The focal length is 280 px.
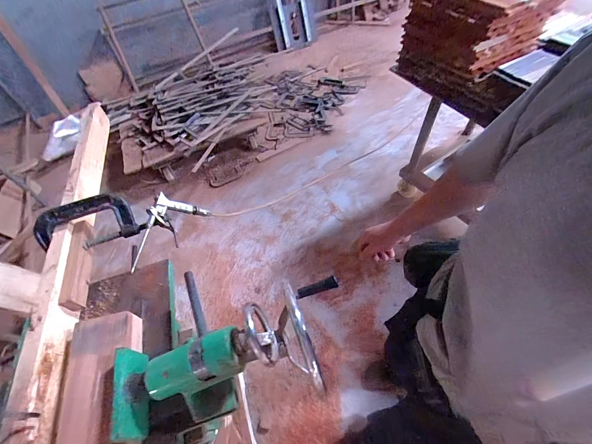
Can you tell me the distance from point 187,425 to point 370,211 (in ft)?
4.807

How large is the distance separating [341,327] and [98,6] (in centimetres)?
253.8

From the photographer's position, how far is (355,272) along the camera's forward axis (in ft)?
4.987

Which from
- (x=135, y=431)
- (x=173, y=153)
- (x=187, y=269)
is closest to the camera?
(x=135, y=431)

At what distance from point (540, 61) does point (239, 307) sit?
1526 mm

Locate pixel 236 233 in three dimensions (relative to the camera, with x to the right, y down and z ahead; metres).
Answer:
(-0.360, 0.069, 1.709)

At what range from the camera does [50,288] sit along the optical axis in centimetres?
51.9

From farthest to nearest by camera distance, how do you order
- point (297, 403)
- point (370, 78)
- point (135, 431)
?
point (370, 78)
point (297, 403)
point (135, 431)

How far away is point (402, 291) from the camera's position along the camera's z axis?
1.357 m

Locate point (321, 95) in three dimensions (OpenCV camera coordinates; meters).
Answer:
(0.219, -1.066, 2.382)

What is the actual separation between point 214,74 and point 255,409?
2087mm

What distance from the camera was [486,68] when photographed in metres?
0.953

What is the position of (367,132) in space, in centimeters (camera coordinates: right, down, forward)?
(53.4, -67.1, 211.2)

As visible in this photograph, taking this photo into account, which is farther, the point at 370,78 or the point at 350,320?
the point at 370,78

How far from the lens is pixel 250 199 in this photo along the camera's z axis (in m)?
1.822

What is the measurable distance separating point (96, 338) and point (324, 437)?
0.988 metres

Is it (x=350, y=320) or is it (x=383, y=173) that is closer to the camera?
(x=350, y=320)

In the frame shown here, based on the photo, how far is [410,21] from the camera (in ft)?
3.334

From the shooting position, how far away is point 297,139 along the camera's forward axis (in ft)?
6.943

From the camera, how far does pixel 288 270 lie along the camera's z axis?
5.061 feet

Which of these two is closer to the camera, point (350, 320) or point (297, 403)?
point (297, 403)

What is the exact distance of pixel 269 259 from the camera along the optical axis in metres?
1.560

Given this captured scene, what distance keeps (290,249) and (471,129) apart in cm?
123.6
